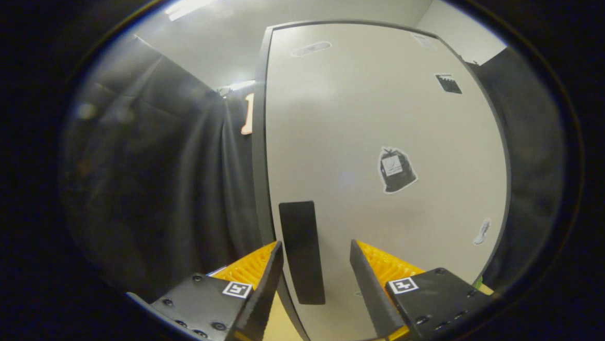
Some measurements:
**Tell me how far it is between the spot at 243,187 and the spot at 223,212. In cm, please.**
19.6

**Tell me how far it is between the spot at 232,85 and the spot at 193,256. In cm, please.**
123.1

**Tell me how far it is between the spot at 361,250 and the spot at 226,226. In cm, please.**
85.4

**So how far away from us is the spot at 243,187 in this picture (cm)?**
82.4

